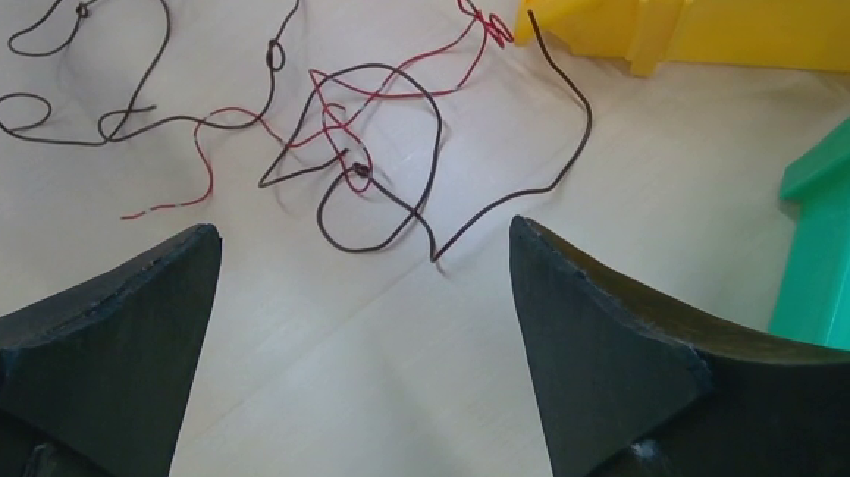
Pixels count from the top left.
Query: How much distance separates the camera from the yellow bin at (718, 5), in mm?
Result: 201mm
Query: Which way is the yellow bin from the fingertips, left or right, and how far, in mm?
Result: right 123mm
